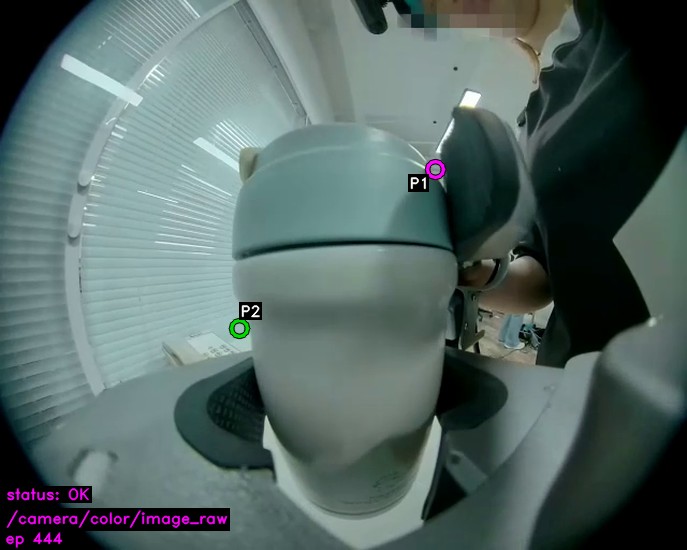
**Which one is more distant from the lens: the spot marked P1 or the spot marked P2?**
the spot marked P1

